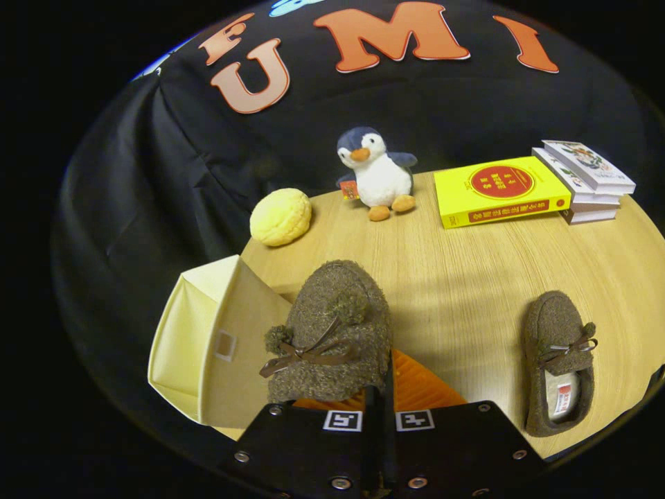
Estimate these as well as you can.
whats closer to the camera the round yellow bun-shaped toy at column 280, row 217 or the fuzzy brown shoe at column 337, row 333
The fuzzy brown shoe
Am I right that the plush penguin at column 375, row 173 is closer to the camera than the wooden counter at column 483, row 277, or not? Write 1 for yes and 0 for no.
0
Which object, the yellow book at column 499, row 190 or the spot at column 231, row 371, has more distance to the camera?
The yellow book at column 499, row 190
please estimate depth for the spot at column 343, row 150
41.4 centimetres
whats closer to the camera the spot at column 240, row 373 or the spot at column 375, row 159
The spot at column 240, row 373
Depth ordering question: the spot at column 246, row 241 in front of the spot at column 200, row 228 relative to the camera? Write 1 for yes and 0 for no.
0
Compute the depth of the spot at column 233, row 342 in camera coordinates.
23.5 centimetres
